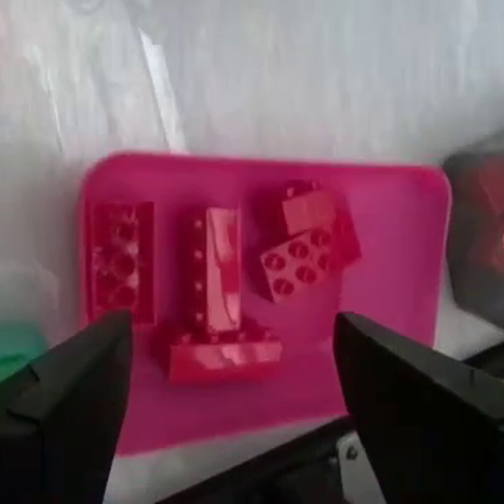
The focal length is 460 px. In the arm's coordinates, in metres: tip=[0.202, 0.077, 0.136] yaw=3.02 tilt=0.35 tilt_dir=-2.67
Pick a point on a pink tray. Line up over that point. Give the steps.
Pink tray: at (387, 223)
Spot straight below the gripper: (147, 247)
Gap right in the image: about 0.151 m
Gap up in the image: about 0.006 m
Image right, in the arm's axes = (cos(yaw), sin(yaw)) = (cos(3.02), sin(3.02)) = (-0.993, 0.121)
Image up, in the arm's axes = (-sin(yaw), cos(yaw)) = (-0.121, -0.993)
Move = gap right * image right + gap up * image up = 0.151 * (-0.993, 0.121) + 0.006 * (-0.121, -0.993) = (-0.151, 0.012) m
New position = tip + move = (0.202, 0.077) + (-0.151, 0.012) = (0.051, 0.089) m
Distance to move = sqrt((-0.151)^2 + 0.012^2) = 0.151 m
Already lined up (within 0.02 m)? 0.151 >= 0.02, so no
